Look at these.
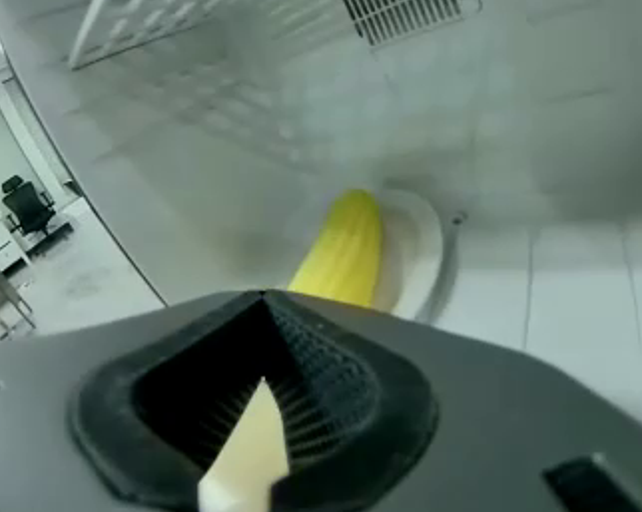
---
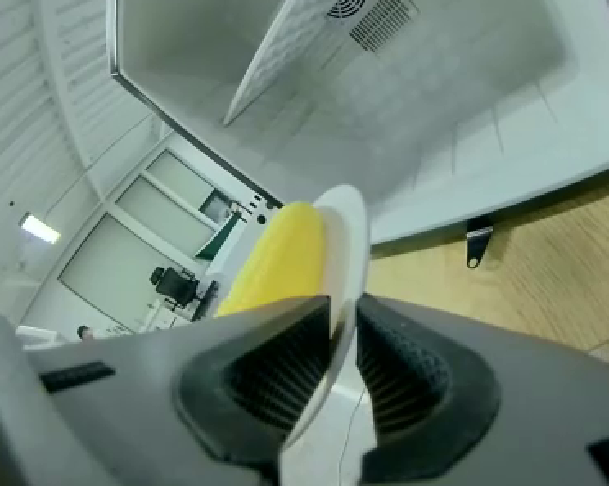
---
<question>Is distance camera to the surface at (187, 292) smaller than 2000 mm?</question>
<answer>No</answer>
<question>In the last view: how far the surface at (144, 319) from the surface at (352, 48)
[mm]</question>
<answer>It comes to 5416 mm.</answer>
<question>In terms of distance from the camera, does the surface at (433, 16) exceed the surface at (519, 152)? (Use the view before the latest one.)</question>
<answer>No</answer>
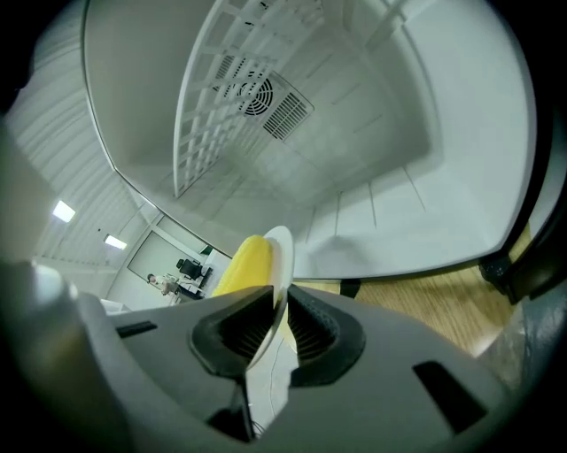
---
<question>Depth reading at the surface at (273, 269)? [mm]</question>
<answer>It's about 137 mm away.</answer>
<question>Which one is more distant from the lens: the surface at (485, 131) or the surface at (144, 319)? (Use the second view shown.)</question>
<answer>The surface at (144, 319) is the more distant one.</answer>
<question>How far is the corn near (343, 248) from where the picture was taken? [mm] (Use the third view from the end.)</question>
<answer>Roughly 212 mm.</answer>
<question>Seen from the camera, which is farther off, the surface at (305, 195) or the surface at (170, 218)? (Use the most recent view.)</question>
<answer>The surface at (305, 195) is further away.</answer>
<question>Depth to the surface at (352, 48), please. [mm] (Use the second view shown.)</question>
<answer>The surface at (352, 48) sits about 285 mm away.</answer>
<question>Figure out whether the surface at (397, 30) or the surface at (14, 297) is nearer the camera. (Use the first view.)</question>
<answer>the surface at (397, 30)</answer>
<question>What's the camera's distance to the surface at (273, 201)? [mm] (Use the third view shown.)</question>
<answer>Depth: 370 mm.</answer>
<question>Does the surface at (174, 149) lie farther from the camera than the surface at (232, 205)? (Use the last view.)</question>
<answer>No</answer>
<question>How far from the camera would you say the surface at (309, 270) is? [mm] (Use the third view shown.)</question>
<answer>Maybe 208 mm.</answer>
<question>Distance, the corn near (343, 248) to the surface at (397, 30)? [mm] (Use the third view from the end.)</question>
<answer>~168 mm</answer>
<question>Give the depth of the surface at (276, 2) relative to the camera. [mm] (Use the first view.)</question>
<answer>I'd estimate 199 mm.</answer>
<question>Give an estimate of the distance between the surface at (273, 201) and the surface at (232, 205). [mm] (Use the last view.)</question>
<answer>I get 119 mm.</answer>
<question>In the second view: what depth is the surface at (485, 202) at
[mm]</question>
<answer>198 mm, roughly.</answer>
